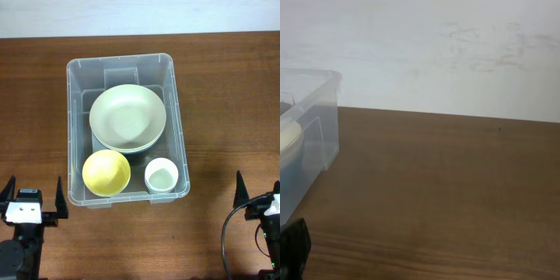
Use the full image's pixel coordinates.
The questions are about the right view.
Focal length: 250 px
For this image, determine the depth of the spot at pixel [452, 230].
The spot at pixel [452, 230] sits about 31.1 cm away.
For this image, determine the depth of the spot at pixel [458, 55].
The spot at pixel [458, 55] sits about 56.7 cm away.
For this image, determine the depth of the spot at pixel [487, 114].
The spot at pixel [487, 114] sits about 61.9 cm away.
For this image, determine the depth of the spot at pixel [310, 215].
The spot at pixel [310, 215] sits about 32.8 cm away.
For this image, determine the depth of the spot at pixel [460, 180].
The spot at pixel [460, 180] sits about 39.8 cm away.
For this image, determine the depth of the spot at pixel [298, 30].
The spot at pixel [298, 30] sits about 58.8 cm away.
